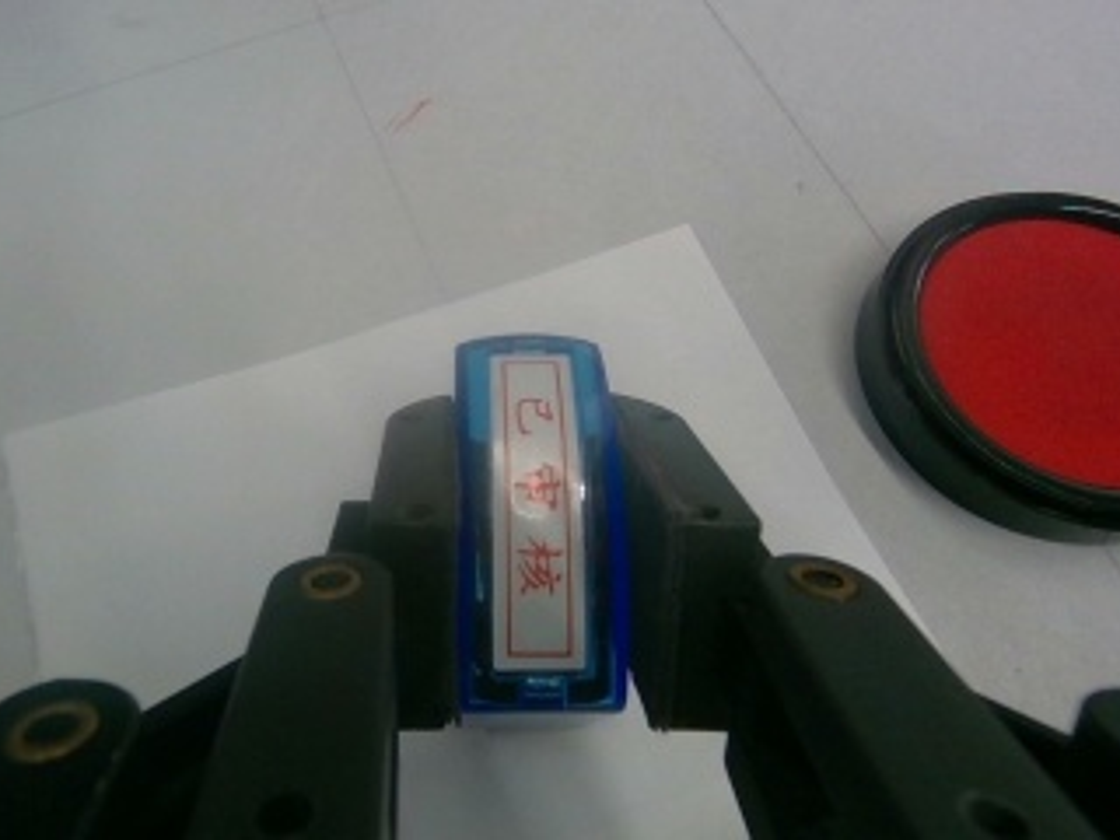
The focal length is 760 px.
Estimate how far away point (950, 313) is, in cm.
14.2
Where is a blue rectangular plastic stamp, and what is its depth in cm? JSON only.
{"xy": [540, 635], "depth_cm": 8.7}
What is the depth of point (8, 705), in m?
0.06
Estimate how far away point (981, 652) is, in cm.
13.0
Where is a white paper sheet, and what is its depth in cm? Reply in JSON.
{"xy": [180, 488], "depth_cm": 14.9}
